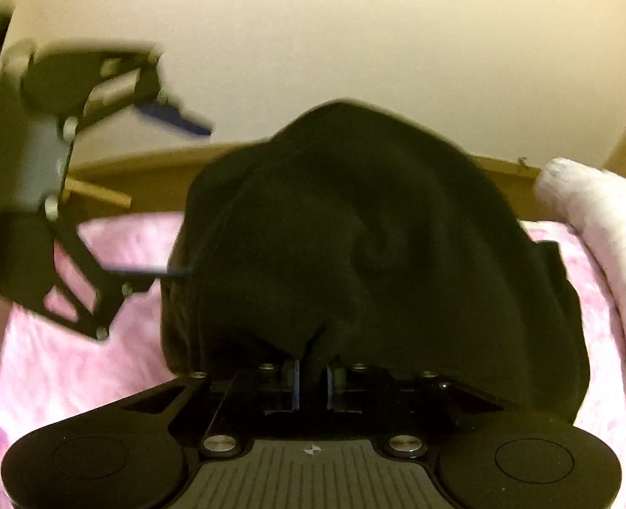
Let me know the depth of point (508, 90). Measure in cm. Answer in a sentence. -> The distance between the lens and point (508, 90) is 92.4 cm.
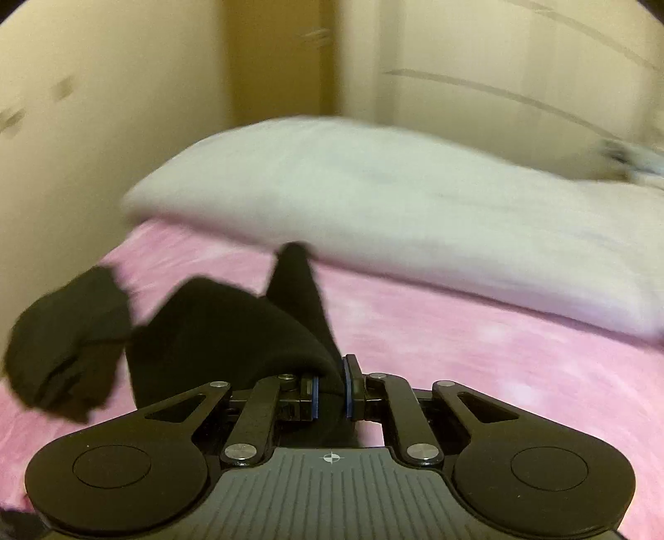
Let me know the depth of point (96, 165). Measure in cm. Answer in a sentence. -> The distance between the lens and point (96, 165) is 116.1 cm.
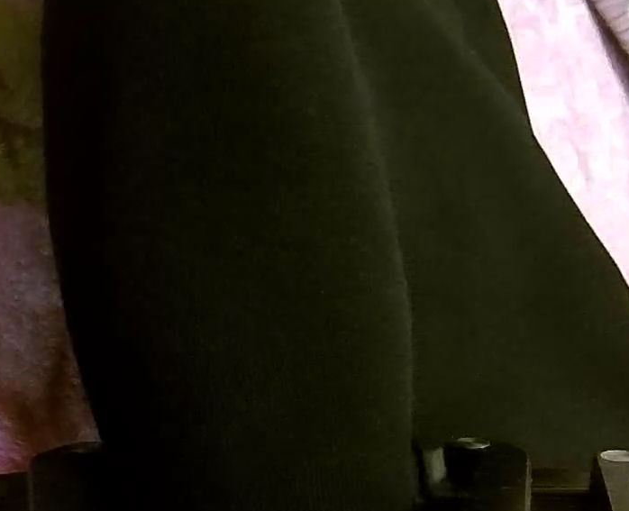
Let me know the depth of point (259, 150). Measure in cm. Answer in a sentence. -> The distance between the lens and point (259, 150) is 9.5 cm.
